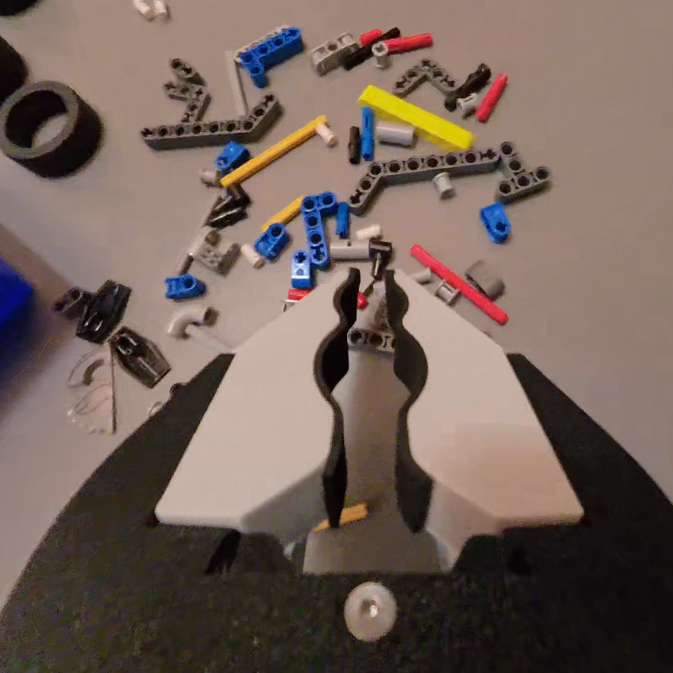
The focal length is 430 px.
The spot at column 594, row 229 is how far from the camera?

around 0.163 meters

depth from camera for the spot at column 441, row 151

around 0.181 meters

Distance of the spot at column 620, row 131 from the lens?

around 0.168 meters

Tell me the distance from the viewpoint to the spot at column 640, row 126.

around 0.167 meters

